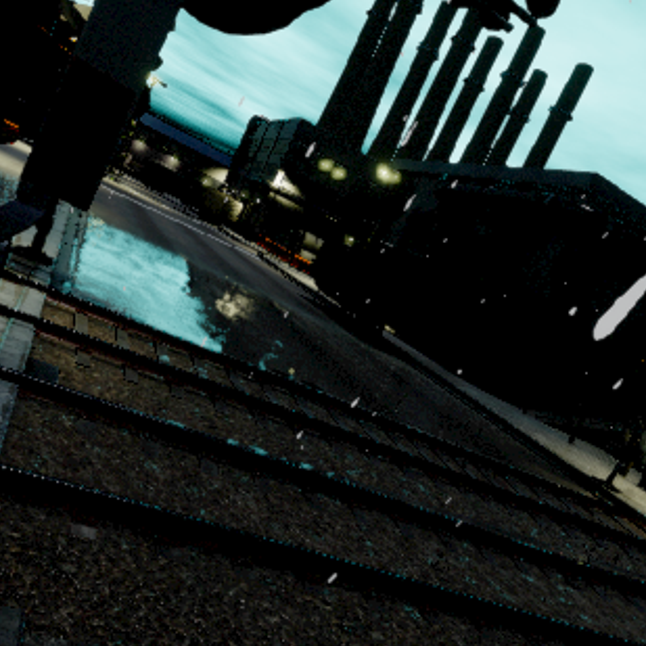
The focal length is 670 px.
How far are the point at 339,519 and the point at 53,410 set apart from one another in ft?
10.8

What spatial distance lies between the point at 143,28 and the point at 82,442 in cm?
465

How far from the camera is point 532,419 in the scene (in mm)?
28851

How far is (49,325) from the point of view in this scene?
8.83m

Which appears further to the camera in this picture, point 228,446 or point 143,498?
point 228,446

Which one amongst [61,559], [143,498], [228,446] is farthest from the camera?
[228,446]

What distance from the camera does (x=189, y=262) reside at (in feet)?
93.0

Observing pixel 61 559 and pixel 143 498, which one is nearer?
pixel 61 559

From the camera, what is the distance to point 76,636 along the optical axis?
12.5 ft

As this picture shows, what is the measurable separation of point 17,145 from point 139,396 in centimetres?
4418

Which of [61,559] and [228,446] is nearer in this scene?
[61,559]

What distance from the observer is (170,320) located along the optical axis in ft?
48.3

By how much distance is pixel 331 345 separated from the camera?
23.4 m

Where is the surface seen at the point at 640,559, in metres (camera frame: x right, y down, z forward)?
(6.32, 4.74, 12.74)

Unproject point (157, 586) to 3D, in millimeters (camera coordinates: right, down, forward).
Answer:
(-1183, 1894, 4549)

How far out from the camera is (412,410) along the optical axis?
18.0 m

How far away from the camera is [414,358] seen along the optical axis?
30.6 metres

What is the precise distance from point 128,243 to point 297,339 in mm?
8036

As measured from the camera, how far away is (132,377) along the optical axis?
8995mm

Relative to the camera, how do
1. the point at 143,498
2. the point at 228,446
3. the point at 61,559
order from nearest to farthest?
the point at 61,559 → the point at 143,498 → the point at 228,446

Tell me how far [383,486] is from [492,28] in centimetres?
958

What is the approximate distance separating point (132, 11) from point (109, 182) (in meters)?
63.9

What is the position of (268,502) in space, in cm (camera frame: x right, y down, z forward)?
(-58, 195, 694)
